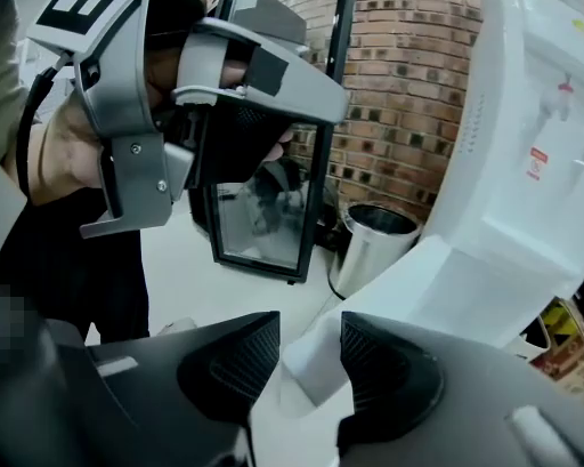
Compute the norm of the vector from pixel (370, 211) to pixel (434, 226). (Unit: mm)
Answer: 288
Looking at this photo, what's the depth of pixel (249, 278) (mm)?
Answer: 661
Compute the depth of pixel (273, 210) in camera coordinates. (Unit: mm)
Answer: 562
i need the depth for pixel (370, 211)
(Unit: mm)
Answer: 612
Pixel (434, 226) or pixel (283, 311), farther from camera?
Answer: pixel (283, 311)
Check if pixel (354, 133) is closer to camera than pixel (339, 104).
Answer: Nope
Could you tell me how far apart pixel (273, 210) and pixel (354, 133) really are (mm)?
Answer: 437
